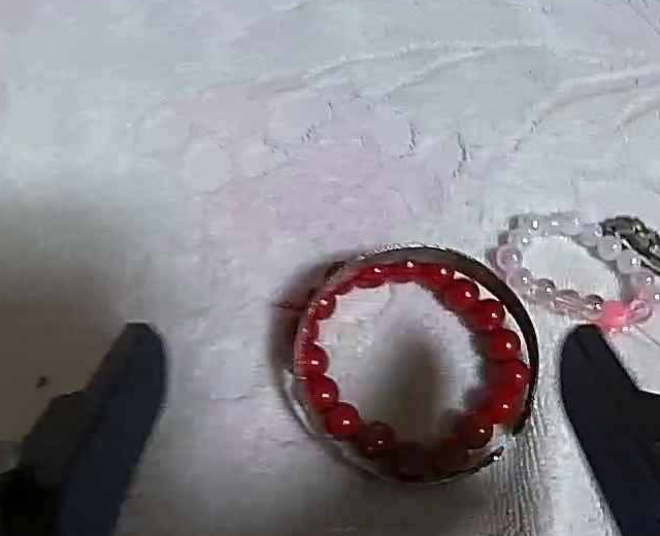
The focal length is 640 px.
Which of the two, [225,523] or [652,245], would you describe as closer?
[225,523]

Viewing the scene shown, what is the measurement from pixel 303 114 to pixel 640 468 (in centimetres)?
16.1

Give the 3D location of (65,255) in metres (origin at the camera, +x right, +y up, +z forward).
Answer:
(-0.076, 0.002, 0.170)

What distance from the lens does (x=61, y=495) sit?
0.242 feet

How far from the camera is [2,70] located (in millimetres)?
210

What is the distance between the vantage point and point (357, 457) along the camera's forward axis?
144mm

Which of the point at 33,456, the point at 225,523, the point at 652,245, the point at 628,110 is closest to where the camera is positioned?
the point at 33,456

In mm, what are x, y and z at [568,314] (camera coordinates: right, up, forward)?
(68, -15, 172)

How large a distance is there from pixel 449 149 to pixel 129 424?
143 mm

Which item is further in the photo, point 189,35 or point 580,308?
point 189,35

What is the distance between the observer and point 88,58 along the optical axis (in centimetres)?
21.7

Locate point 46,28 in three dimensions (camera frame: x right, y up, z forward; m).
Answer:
(-0.117, 0.094, 0.227)

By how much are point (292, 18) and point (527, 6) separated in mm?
114

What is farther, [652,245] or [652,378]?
[652,245]

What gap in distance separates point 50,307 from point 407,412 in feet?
0.32

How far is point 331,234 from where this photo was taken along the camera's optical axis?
182 mm

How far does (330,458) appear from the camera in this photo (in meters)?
0.15

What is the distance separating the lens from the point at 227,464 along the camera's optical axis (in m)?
0.14

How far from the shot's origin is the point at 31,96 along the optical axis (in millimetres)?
203

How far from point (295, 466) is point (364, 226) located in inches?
2.90

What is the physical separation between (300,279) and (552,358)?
0.07 meters

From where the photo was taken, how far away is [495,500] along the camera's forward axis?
5.58 inches

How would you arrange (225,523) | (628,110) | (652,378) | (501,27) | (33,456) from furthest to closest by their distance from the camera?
(501,27), (628,110), (652,378), (225,523), (33,456)
